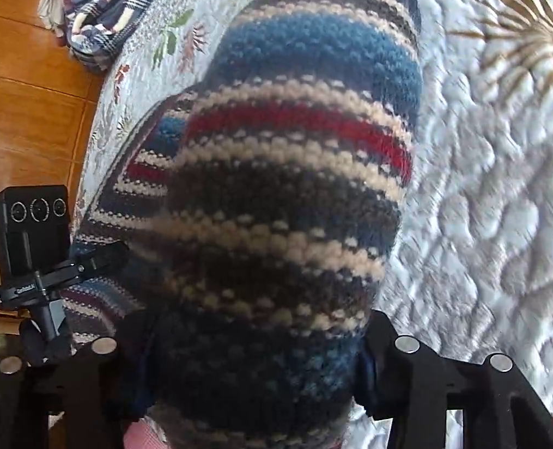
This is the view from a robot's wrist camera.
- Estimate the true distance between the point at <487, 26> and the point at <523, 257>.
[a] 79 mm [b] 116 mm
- [b] 116 mm
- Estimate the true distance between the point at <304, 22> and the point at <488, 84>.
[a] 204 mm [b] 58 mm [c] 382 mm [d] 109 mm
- [d] 109 mm
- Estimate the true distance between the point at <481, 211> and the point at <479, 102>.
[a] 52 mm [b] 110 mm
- [a] 52 mm
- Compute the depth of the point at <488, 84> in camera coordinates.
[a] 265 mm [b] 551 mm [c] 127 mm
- [c] 127 mm
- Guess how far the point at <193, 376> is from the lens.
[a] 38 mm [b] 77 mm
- [b] 77 mm
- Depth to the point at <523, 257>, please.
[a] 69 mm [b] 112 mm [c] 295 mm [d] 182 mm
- [b] 112 mm
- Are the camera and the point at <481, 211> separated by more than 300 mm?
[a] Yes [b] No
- [b] No
